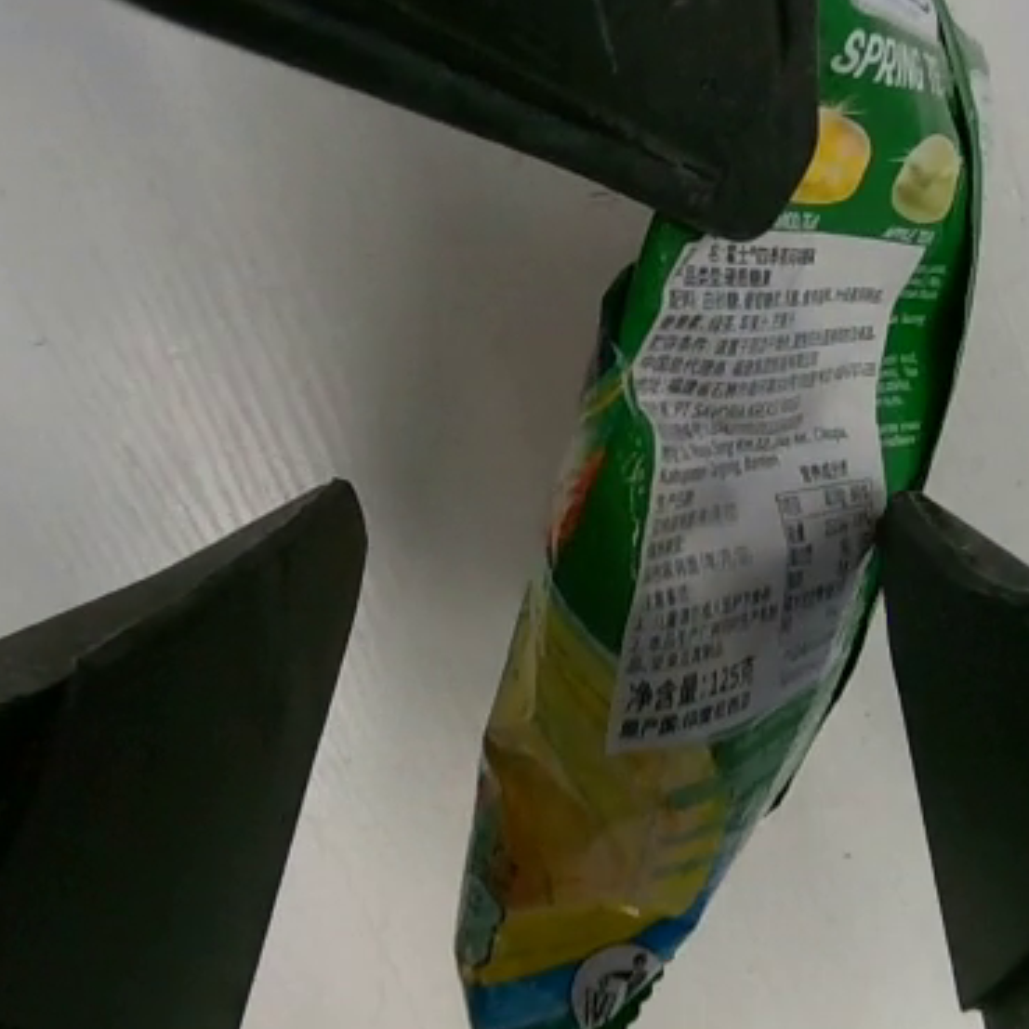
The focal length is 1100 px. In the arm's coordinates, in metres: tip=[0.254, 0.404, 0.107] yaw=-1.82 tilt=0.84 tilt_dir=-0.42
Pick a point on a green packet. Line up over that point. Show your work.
Green packet: pixel (771, 372)
Where the gripper would land: (618, 517)
Gap right in the picture: about 0.013 m
Gap up in the picture: about 0.021 m
Picture right, in the arm's axes = (cos(yaw), sin(yaw)) = (cos(-1.82), sin(-1.82)) = (-0.247, -0.969)
Picture up, in the arm's axes = (-sin(yaw), cos(yaw)) = (0.969, -0.247)
Move = gap right * picture right + gap up * picture up = 0.013 * (-0.247, -0.969) + 0.021 * (0.969, -0.247) = (0.017, -0.018) m
New position = tip + move = (0.254, 0.404) + (0.017, -0.018) = (0.271, 0.386) m
Length of the move = sqrt(0.017^2 + (-0.018)^2) = 0.025 m
Lined up to begin with (within 0.02 m)? 0.025 >= 0.02, so no
